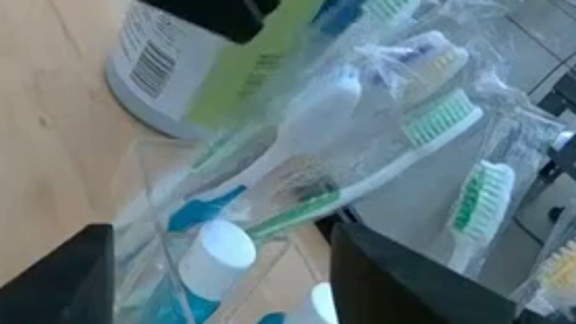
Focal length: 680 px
i need the depth for the spot at (381, 258)
I need it in inches.
3.7 inches
Please tell me the depth of the spot at (75, 96) as seen from the camera. I need it in inches.
16.5 inches
How far apart, point to point, are the spot at (204, 183) and the spot at (7, 142), in inches?
5.3 inches
Report the depth value at the spot at (40, 119). I need it in inches.
15.1 inches
What's the distance to the spot at (25, 322) from the camera position, in inches?
2.6 inches
From where this photo was taken, how far away is the spot at (7, 142), in inches?
14.0 inches
